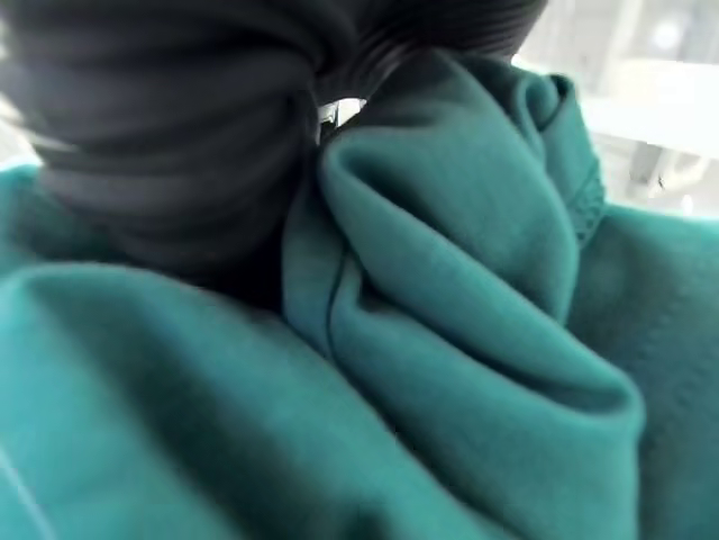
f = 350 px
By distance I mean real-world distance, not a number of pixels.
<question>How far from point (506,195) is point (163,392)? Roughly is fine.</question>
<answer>They're about 67 mm apart.</answer>
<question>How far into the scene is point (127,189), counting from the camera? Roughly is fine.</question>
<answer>Looks like 63 mm.</answer>
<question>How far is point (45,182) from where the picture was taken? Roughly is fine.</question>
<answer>65 mm, roughly.</answer>
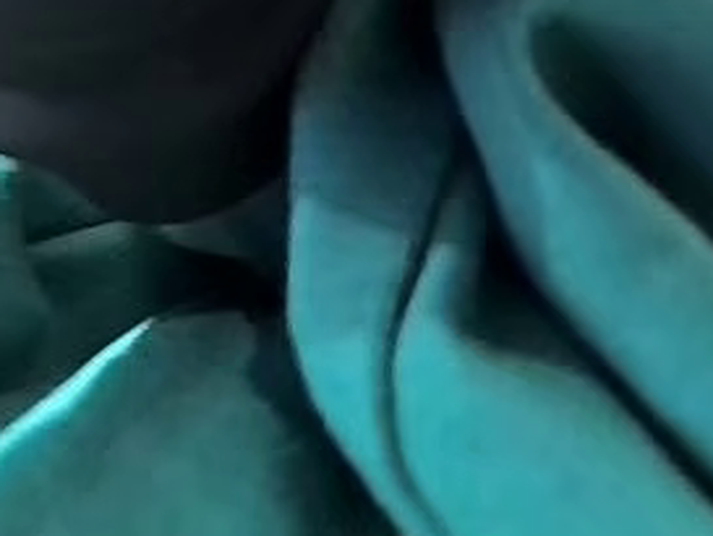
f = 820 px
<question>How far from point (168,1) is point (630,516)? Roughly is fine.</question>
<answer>They're about 53 mm apart.</answer>
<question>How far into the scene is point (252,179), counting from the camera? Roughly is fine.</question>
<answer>Looks like 78 mm.</answer>
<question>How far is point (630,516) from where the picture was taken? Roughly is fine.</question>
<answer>63 mm, roughly.</answer>
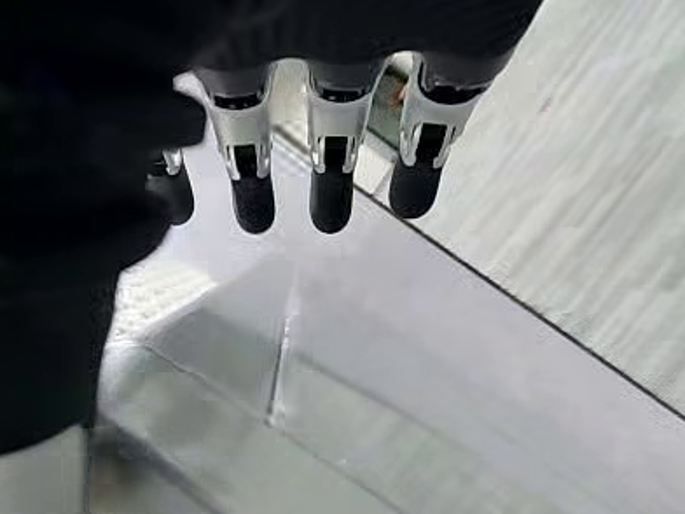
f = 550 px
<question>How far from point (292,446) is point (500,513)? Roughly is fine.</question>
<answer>They're about 68 mm apart.</answer>
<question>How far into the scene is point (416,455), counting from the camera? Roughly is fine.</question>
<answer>Looks like 172 mm.</answer>
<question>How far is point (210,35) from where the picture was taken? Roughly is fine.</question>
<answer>64 mm, roughly.</answer>
